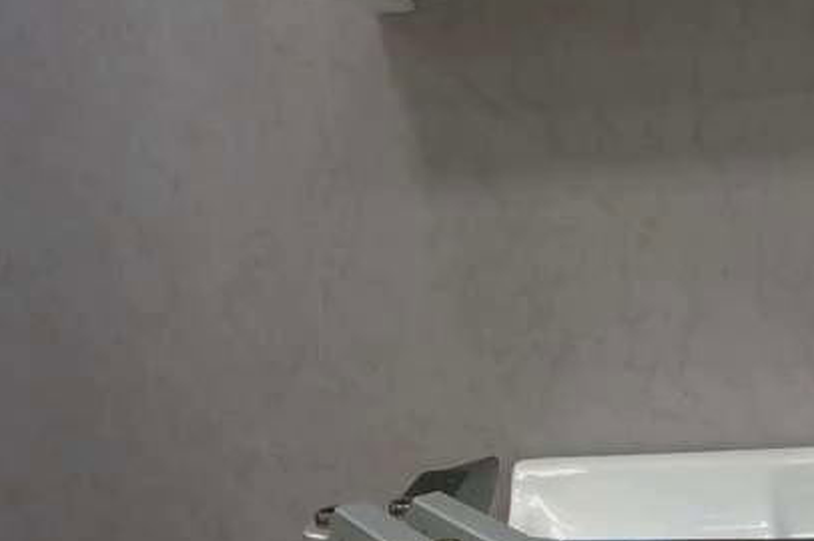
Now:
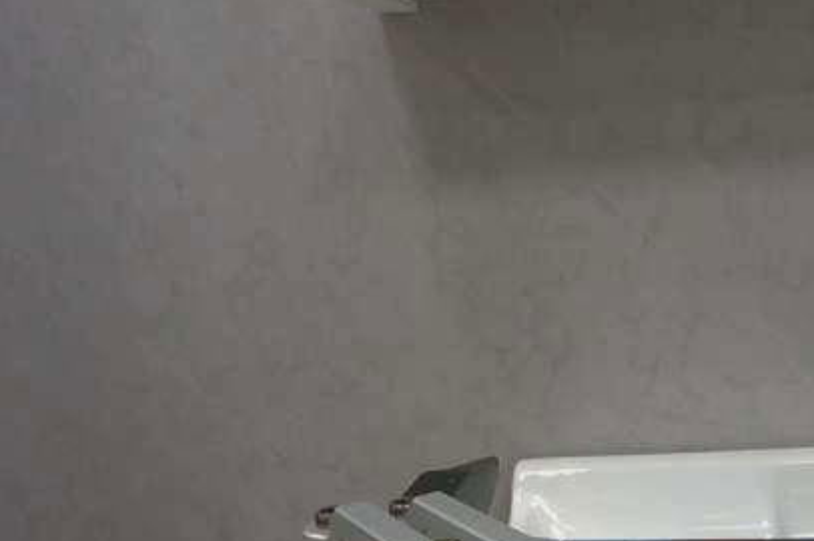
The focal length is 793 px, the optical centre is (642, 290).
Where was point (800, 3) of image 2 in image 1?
[798, 2]
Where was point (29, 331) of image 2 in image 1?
[26, 332]
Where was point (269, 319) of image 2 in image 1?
[267, 320]
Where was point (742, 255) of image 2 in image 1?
[741, 255]
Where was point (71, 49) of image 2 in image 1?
[67, 49]
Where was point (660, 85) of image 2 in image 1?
[658, 84]
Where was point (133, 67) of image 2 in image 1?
[130, 67]
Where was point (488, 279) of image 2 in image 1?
[486, 279]
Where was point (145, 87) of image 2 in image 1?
[142, 87]
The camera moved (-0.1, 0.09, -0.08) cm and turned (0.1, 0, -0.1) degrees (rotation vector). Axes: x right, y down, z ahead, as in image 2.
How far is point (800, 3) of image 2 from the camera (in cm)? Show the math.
In image 1: (798, 2)
Lens distortion: small
With the camera's turn undone = (798, 2) rotated by (-0.1, 0, 0.1) degrees = (798, 4)
Shift in x = 798 − 800 = -2 px, too small to triangulate
Estimated depth ≈ 57.0 cm
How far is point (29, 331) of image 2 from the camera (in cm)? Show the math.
In image 1: (26, 332)
Lens distortion: small
With the camera's turn undone = (26, 332) rotated by (-0.1, 0, 0.1) degrees = (26, 332)
Shift in x = 26 − 29 = -3 px, too small to triangulate
Estimated depth ≈ 63.9 cm
